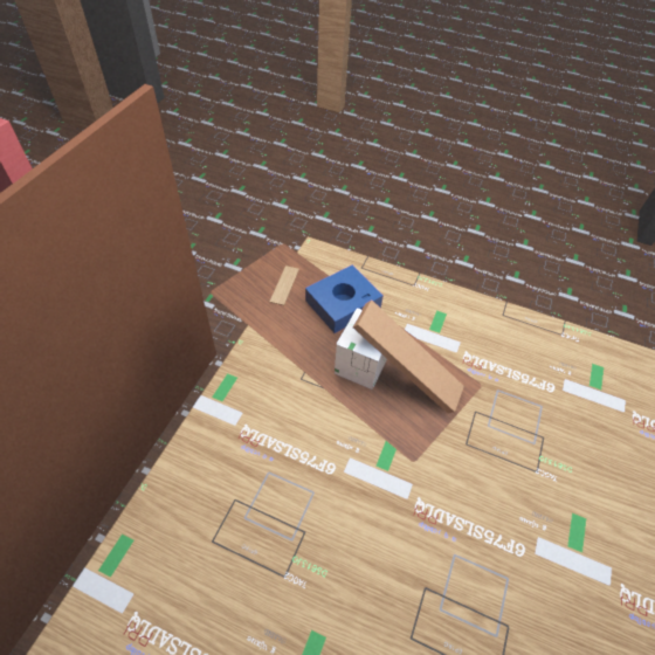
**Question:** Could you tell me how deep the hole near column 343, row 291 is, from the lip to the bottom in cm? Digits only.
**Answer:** 3.5

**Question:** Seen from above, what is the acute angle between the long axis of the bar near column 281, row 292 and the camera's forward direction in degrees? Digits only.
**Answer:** 12

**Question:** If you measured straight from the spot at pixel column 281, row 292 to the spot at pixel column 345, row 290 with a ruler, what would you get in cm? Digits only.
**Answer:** 13.5

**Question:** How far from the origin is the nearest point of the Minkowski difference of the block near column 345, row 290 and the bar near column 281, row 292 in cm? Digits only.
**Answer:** 3.8

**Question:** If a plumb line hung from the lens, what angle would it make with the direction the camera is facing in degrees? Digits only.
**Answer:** 37

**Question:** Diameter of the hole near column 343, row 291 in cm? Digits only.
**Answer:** 4.7

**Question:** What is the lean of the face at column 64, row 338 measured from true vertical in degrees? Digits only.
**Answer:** 0

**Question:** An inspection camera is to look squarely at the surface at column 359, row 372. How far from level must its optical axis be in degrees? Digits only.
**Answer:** 0

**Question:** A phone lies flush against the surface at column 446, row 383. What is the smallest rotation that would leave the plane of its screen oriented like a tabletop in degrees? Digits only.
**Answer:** 34

